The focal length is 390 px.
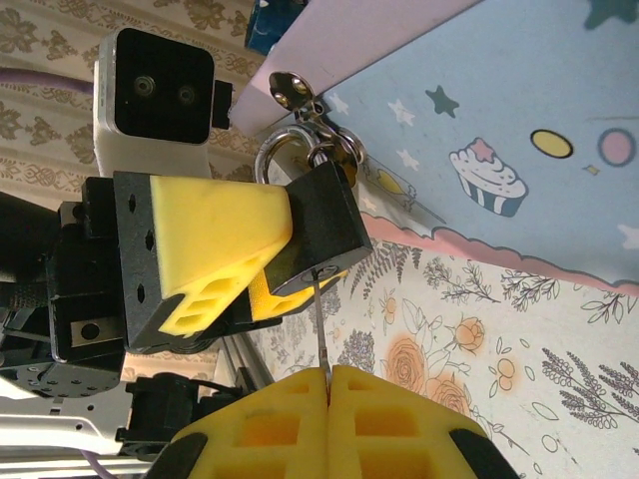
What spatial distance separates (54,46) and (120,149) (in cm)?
64.4

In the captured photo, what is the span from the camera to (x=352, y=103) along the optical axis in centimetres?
9.2

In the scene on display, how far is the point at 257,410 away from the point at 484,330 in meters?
0.147

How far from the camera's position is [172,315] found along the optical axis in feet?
0.372

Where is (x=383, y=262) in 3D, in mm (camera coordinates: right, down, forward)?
(44, 17, 280)

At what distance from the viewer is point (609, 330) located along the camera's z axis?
136mm

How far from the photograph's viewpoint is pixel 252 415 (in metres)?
0.070

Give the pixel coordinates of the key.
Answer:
(319, 329)

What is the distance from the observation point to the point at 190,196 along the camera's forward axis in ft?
0.344

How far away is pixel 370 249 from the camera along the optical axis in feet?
0.325

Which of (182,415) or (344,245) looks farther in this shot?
(182,415)

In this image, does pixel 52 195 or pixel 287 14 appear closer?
pixel 287 14

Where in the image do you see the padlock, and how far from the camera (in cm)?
[324, 225], 10.2 cm

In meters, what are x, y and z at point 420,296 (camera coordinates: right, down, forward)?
(0.059, 0.035, 0.235)

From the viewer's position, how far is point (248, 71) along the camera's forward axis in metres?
0.737

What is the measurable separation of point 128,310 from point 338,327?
0.222 meters

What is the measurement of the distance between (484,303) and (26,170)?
0.733 meters

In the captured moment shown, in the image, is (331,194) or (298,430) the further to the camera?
(331,194)

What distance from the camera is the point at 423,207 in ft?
0.322
